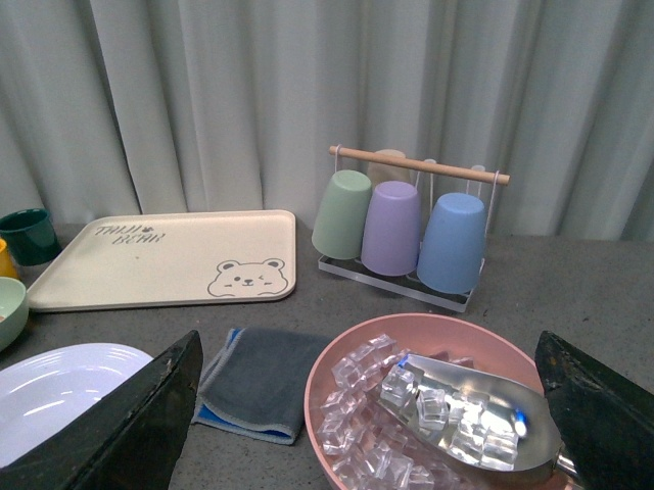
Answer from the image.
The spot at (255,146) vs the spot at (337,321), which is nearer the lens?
the spot at (337,321)
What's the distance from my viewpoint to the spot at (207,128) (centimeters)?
67.0 centimetres
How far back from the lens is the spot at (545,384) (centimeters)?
9.7 centimetres
